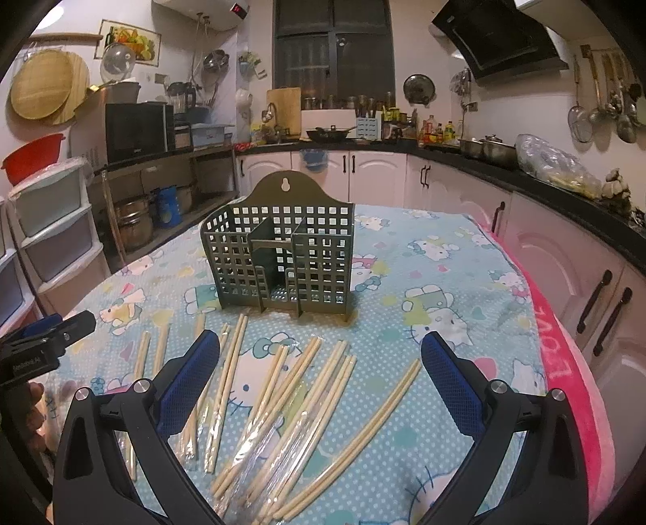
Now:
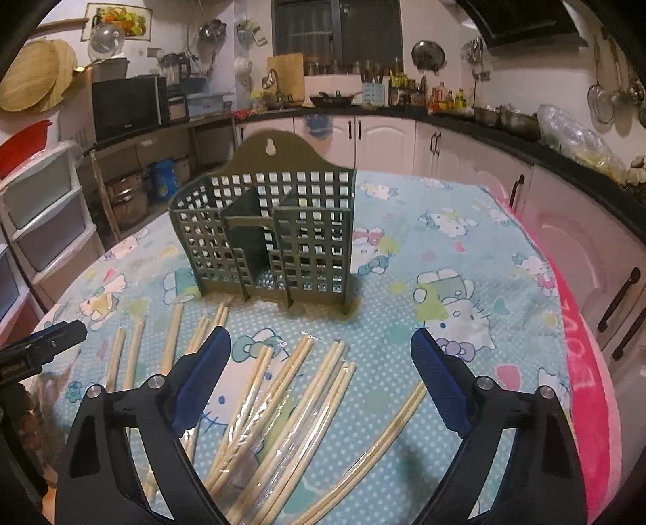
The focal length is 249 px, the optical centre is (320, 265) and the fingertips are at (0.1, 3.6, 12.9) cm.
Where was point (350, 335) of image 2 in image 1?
[351, 336]
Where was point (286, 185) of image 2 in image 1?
[297, 217]
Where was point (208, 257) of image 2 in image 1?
[231, 273]
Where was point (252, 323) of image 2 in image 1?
[269, 328]
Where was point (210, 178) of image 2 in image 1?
[232, 207]
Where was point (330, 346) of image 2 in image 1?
[335, 345]
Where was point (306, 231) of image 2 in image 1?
[315, 253]
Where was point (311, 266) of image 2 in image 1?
[319, 281]
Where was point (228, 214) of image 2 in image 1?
[252, 237]
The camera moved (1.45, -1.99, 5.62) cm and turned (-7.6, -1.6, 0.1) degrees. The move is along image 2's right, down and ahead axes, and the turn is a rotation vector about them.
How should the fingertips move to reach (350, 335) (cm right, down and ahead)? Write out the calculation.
Same point in image 1: (351, 336)
Lens distortion: small
With the camera's turn undone = (351, 336) rotated by (7.6, 1.6, -0.1) degrees = (357, 302)
Shift in y = 302 − 335 = -33 px
Pixels from centre = 302 − 265 = 37 px
Depth = (focal length × move down − pixels from centre × move ahead) / shift = (249 × (-1.99) − 37 × 5.62) / (-33) = (-495.51 − 207.94) / (-33) = -703.45 / (-33) = 21.3 cm
Right of the camera ≈ 2.6 cm
Down from the camera ≈ 6.2 cm
Offset = (right, down, depth) − fingertips = (2.6, 6.2, 21.3) − (0.1, 3.6, 12.9) = (2.5, 2.6, 8.4) cm
Between the fingers? no
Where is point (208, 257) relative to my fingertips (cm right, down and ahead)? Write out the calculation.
Same point in image 1: (231, 273)
Lens distortion: too large to triangulate
Depth ≈ 24.1 cm
Right of the camera ≈ -11.7 cm
Down from the camera ≈ -0.9 cm
Offset = (right, down, depth) − fingertips = (-11.7, -0.9, 24.1) − (0.1, 3.6, 12.9) = (-11.8, -4.5, 11.2) cm
Between the fingers? no
